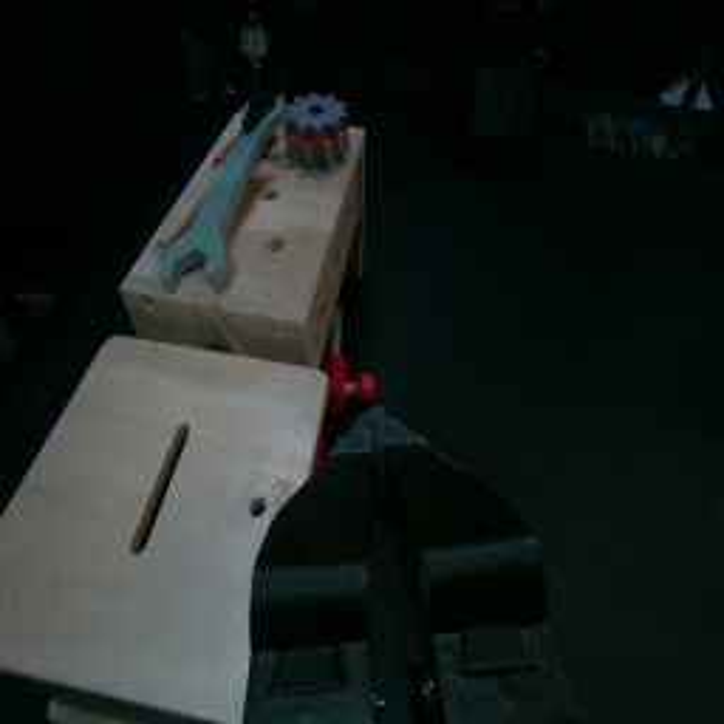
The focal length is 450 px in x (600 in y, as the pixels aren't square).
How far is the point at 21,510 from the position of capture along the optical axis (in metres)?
0.225

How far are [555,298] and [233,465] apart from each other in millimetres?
388

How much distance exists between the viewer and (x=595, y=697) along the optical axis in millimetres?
288

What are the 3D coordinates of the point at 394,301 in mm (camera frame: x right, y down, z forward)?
(33, -52, 481)

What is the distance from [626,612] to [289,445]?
0.857 feet

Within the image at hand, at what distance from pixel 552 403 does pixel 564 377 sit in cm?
2.9

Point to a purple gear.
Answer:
(312,120)

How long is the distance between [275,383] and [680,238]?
0.544 metres

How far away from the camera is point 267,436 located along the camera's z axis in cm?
25.1

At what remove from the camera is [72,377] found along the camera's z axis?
1.402 ft

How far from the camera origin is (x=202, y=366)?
27.8 centimetres

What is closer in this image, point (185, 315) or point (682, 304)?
point (185, 315)

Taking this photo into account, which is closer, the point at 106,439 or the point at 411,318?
the point at 106,439

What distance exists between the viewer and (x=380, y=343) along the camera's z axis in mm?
449

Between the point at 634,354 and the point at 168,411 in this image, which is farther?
the point at 634,354

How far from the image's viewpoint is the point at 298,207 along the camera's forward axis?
354 mm

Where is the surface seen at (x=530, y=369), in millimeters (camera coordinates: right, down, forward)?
(164, 3, 435)

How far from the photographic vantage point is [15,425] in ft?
1.306
